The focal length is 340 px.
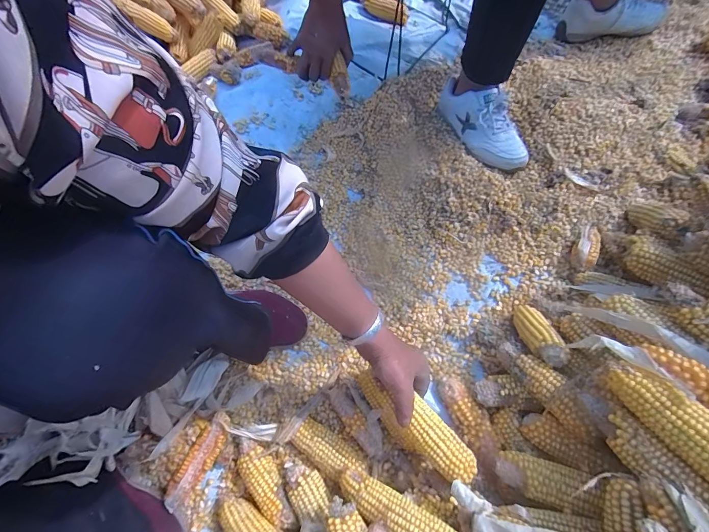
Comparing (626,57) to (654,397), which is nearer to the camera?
(654,397)

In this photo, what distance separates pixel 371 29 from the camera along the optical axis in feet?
3.117

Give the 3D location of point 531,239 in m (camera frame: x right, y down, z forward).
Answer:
(0.336, -0.050, 0.649)

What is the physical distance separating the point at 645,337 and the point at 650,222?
271 mm

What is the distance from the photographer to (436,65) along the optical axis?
91.5 cm

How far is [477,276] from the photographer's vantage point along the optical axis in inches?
25.18

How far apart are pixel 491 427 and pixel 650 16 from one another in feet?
3.800

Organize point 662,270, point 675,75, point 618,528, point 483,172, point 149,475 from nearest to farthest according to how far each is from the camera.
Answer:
point 618,528, point 662,270, point 149,475, point 483,172, point 675,75

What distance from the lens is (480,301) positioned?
619mm

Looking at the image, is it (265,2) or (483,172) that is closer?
(483,172)

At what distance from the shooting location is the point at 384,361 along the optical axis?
1.350ft

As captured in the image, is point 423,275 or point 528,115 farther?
point 528,115

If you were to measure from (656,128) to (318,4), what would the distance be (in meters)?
0.729

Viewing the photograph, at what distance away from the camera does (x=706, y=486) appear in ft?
1.000

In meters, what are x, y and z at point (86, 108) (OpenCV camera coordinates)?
(-0.120, -0.071, 0.154)

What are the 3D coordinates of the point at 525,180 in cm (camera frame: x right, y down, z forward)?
(34.1, -16.9, 68.1)

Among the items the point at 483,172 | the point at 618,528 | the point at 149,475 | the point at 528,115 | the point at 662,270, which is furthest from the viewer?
the point at 528,115

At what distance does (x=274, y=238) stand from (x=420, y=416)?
0.976 feet

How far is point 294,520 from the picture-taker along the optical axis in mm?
475

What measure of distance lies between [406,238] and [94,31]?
1.858ft

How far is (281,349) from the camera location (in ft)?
1.994

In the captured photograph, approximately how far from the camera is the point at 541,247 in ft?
2.116

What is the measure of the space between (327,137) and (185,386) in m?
0.590
